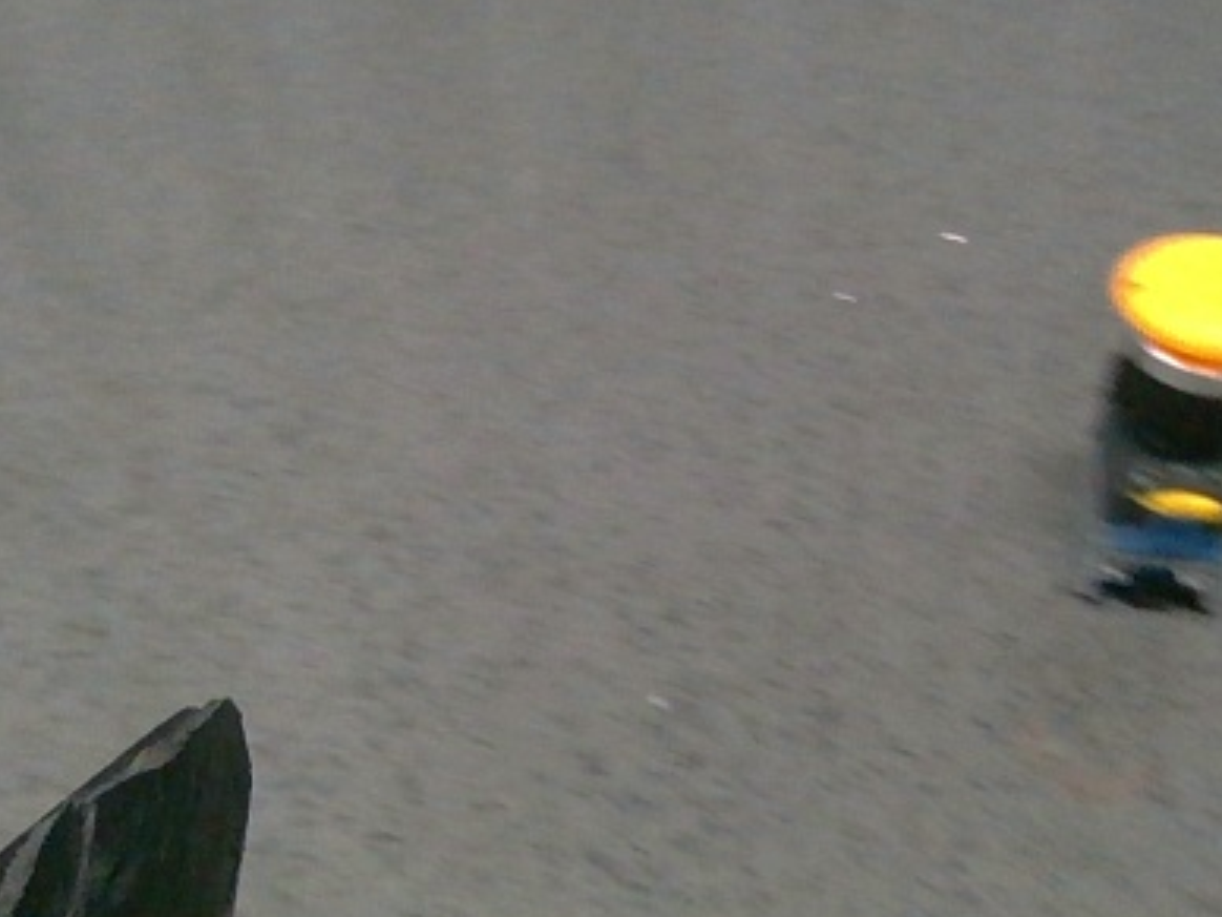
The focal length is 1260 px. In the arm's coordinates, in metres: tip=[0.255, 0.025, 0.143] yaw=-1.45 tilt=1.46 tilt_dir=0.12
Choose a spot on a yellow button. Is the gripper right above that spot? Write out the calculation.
Yellow button: at (1220, 304)
Going straight down, the gripper lands: below the picture
Offset right in the picture ≈ 0.108 m
Offset up in the picture ≈ 0.150 m
Picture right, in the arm's axes = (cos(yaw), sin(yaw)) = (cos(-1.45), sin(-1.45)) = (0.121, -0.993)
Picture up, in the arm's axes = (-sin(yaw), cos(yaw)) = (0.993, 0.121)
Move = offset right × picture right + offset up × picture up = 0.108 × (0.121, -0.993) + 0.150 × (0.993, 0.121) = (0.162, -0.089) m
Target = tip + move = (0.255, 0.025) + (0.162, -0.089) = (0.417, -0.064) m
Length of the move = √(0.162² + (-0.089)²) = 0.185 m
Lined up (within 0.02 m)? 0.185 ≥ 0.02, so no
